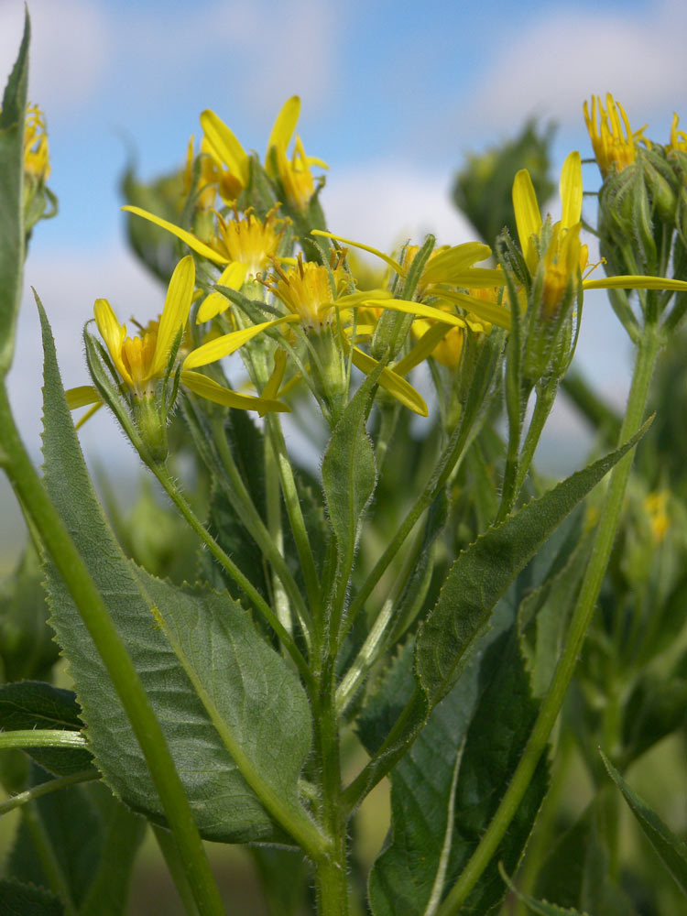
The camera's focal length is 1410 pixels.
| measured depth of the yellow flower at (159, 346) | 23.4 cm |
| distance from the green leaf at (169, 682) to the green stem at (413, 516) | 4.9 cm |
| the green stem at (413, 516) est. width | 0.2 cm |
